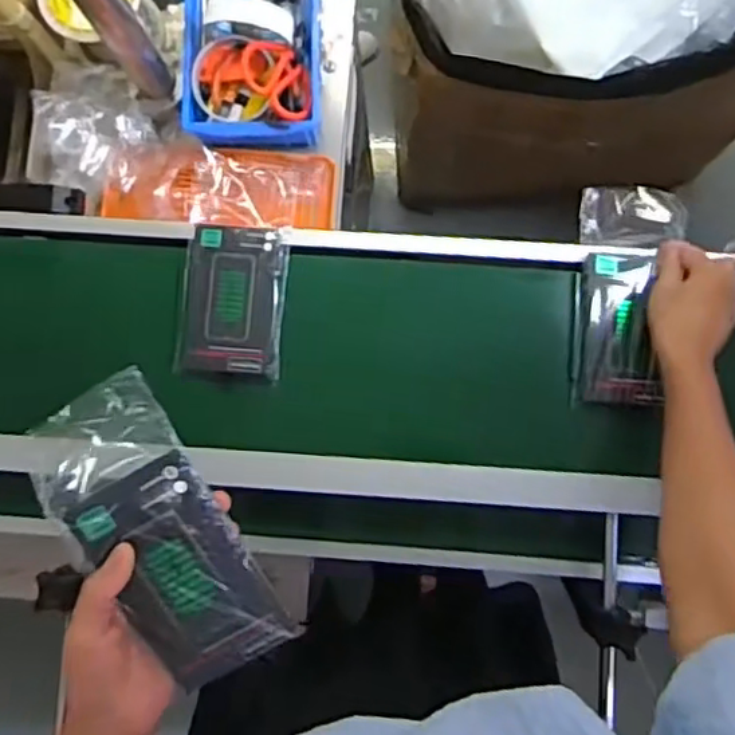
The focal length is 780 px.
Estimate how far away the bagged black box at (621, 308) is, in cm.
69.5
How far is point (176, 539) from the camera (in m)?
0.451
